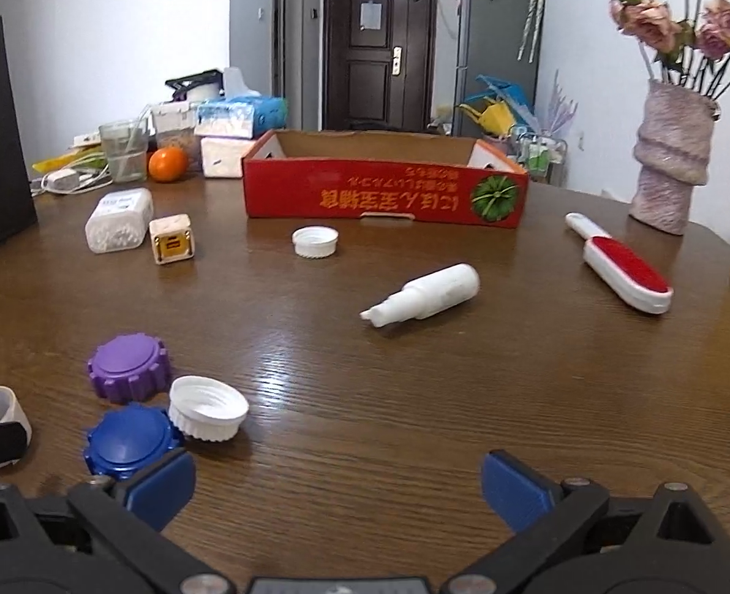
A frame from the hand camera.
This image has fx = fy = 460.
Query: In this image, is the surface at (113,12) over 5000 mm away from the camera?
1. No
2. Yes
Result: 1
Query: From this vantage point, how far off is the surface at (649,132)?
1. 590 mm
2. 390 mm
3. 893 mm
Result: 1
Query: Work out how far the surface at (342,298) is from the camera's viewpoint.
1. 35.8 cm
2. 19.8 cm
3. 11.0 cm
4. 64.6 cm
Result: 1
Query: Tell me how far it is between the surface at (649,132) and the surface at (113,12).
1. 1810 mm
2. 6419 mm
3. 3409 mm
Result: 3
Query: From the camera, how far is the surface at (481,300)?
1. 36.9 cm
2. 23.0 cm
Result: 1
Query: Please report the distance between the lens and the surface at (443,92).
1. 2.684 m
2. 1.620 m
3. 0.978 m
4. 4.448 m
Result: 4
